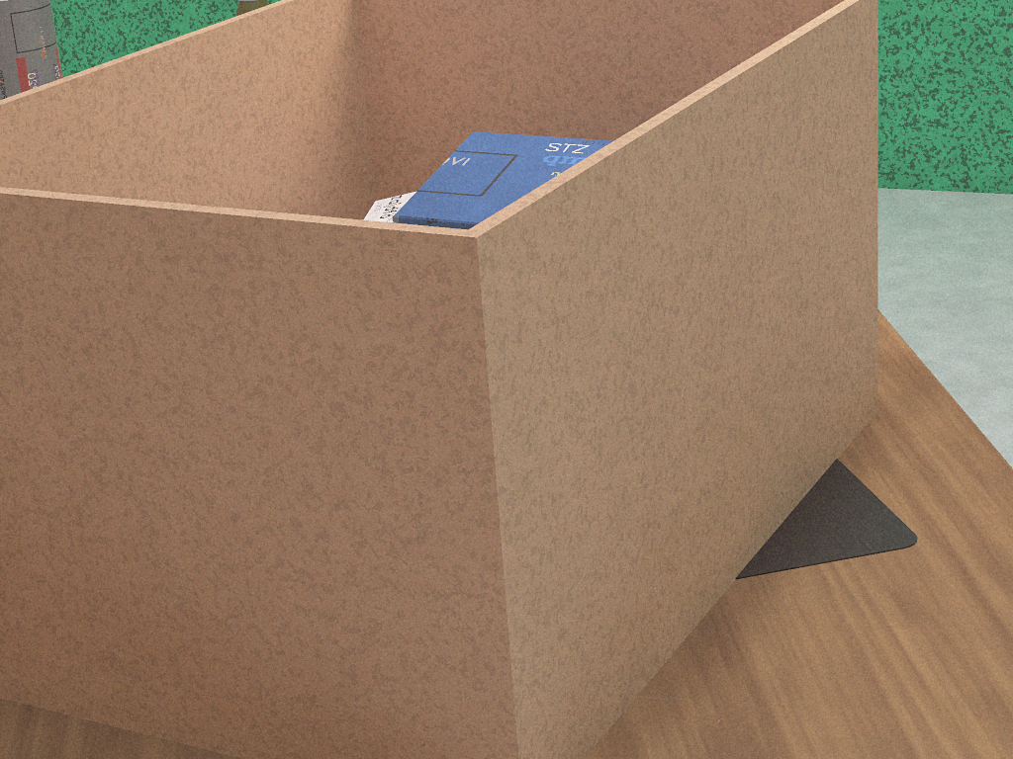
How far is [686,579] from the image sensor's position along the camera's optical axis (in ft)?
2.610

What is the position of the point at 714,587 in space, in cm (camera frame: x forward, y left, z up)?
(82.6, -8.9, -8.9)

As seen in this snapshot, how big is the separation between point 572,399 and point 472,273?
0.286 ft

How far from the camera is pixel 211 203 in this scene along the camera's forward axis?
0.967 metres

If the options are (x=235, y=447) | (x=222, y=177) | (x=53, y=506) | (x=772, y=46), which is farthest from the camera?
(x=222, y=177)

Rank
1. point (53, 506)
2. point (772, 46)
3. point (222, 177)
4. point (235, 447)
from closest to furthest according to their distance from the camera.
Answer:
point (235, 447), point (53, 506), point (772, 46), point (222, 177)

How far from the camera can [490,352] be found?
2.038 ft

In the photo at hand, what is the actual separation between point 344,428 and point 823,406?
1.117 ft

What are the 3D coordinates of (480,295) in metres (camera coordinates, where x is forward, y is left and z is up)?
(0.612, 0.008, 0.027)

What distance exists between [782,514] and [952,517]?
0.078 m

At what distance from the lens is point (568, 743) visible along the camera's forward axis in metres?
0.710

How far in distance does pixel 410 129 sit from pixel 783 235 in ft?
0.965

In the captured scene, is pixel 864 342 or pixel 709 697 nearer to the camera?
pixel 709 697

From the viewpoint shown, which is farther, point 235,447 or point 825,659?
point 825,659

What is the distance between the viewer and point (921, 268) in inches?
137.37

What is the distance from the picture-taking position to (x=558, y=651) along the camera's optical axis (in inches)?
27.31

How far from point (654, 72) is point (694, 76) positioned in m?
0.022

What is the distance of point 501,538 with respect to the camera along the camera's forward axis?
64.3 cm

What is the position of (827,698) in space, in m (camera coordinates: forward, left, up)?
(0.752, -0.125, -0.124)

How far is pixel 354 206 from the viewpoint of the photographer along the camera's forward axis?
1.085m

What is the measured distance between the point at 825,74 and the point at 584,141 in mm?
136

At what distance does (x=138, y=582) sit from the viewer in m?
0.733
